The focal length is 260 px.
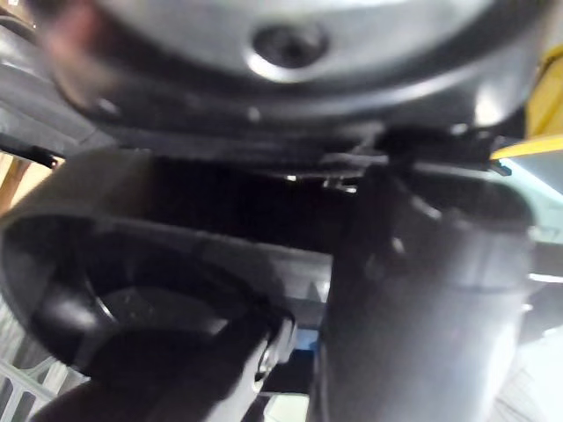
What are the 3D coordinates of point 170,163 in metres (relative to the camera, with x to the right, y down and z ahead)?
(-0.039, -0.020, 0.084)

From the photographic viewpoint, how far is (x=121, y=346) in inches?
3.77

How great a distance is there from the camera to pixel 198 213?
8.0 centimetres

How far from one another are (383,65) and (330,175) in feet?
0.087

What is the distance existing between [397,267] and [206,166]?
0.208 feet

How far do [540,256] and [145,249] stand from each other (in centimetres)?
17.9

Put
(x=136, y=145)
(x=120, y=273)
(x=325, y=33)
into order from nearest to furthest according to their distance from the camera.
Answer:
(x=325, y=33)
(x=136, y=145)
(x=120, y=273)

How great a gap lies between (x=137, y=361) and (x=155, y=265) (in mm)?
32

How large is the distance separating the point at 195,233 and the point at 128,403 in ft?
0.162

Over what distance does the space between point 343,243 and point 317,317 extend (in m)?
0.053

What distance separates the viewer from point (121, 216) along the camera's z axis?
0.248 ft

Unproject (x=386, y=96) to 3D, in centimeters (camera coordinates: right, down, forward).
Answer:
(1.7, -2.4, 4.8)

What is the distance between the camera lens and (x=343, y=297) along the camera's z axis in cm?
6.5

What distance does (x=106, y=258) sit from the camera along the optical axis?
0.302ft

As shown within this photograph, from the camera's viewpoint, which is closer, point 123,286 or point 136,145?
point 136,145

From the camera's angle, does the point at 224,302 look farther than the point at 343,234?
Yes

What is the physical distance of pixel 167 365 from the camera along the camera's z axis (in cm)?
8.6

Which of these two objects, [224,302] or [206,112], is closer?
[206,112]

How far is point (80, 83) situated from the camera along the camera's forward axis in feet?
0.162

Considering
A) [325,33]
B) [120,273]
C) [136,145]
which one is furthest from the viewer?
[120,273]

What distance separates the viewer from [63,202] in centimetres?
7.6

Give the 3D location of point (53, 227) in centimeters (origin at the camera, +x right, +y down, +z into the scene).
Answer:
(-7.1, 0.0, 7.7)

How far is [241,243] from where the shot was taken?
0.081 metres
